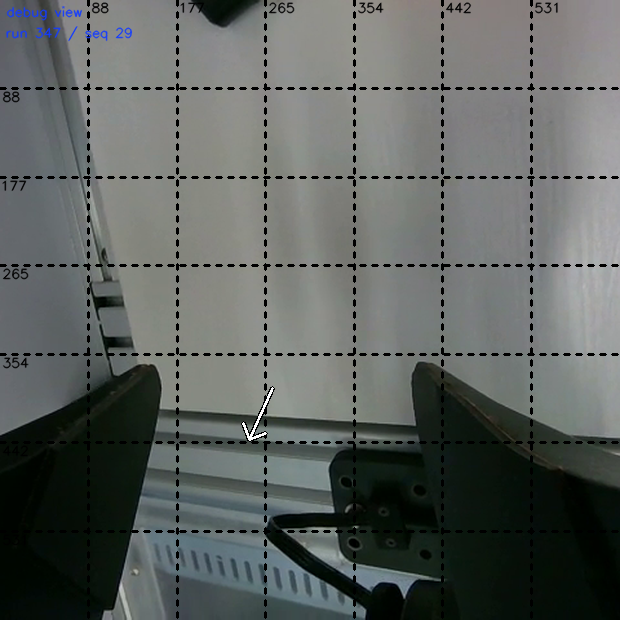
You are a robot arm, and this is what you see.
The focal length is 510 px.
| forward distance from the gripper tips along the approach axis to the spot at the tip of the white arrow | 59 mm |
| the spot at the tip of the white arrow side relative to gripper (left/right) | Left |
